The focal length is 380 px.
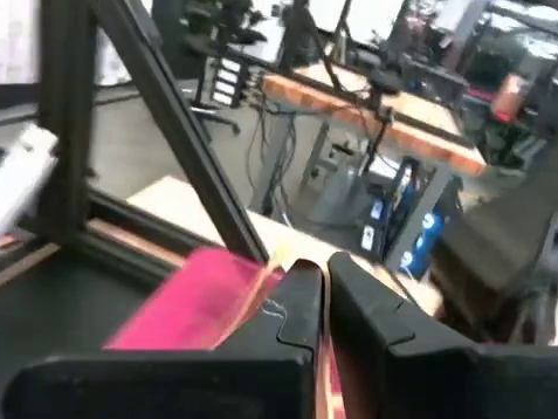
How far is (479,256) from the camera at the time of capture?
0.837ft

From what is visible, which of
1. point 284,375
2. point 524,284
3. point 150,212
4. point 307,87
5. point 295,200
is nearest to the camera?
point 284,375

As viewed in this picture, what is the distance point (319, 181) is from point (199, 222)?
1971 millimetres

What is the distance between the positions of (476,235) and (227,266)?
0.604 ft

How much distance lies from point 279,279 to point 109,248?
0.558ft

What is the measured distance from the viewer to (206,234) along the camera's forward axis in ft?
1.470

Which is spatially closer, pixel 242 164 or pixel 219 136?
pixel 242 164

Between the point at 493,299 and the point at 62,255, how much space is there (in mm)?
357

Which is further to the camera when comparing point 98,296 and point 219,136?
point 219,136

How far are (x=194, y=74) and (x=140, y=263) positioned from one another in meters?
2.758

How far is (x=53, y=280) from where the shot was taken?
0.328 m

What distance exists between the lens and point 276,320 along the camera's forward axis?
0.220 ft

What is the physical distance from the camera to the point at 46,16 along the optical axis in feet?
0.887

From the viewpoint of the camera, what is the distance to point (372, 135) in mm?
1226

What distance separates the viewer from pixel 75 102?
0.296 meters

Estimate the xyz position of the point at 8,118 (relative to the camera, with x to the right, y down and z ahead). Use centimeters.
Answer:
(-144.8, -48.7, 207.9)

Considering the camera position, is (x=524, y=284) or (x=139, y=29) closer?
(x=524, y=284)

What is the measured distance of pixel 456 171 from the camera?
122.1 centimetres

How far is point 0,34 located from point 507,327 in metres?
2.440

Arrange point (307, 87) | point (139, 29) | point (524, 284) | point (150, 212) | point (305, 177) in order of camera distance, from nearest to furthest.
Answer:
point (524, 284) < point (139, 29) < point (150, 212) < point (307, 87) < point (305, 177)

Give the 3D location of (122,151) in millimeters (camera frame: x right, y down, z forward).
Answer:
(-828, -307, 2045)

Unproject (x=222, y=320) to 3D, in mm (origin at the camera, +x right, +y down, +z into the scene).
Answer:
(-45, 89, 308)

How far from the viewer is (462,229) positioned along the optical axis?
0.273 metres
